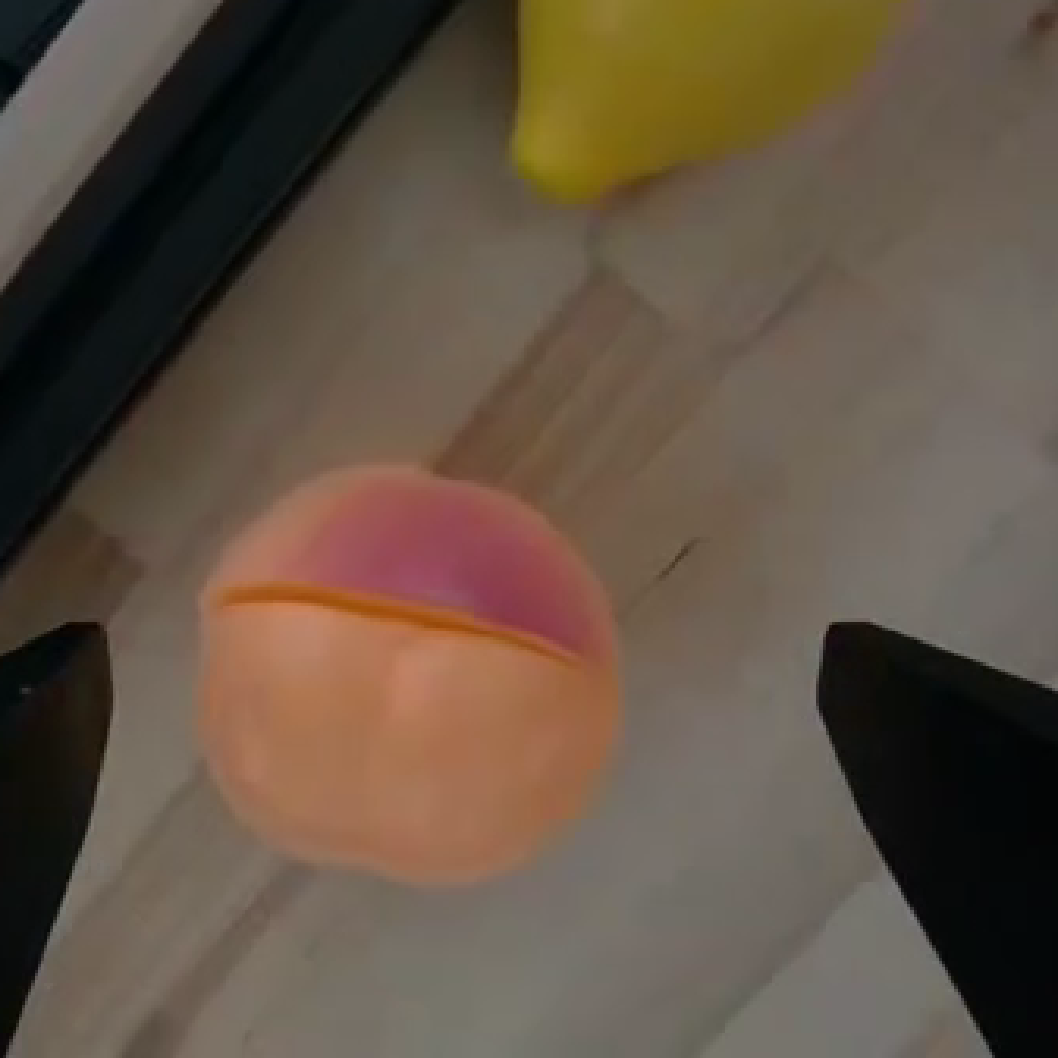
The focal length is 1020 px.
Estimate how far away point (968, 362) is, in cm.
14.5
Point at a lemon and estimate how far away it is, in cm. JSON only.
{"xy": [704, 39], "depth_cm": 11.5}
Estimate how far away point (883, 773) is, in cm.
9.6
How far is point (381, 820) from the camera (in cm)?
11.8
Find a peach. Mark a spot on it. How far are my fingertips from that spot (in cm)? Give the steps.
Where the fingertips would meet: pixel (474, 681), depth: about 11.0 cm
Peach: pixel (406, 667), depth: about 10.8 cm
Ahead = object depth - fingertip depth = 10.8 - 11.0 = -0.2 cm
Right of the fingertips: about -0.7 cm
Down from the fingertips: about -0.2 cm
Distance = sqrt(ahead^2 + right^2 + down^2) = sqrt((-0.2)^2 + (-0.7)^2 + (-0.2)^2) = 0.8 cm
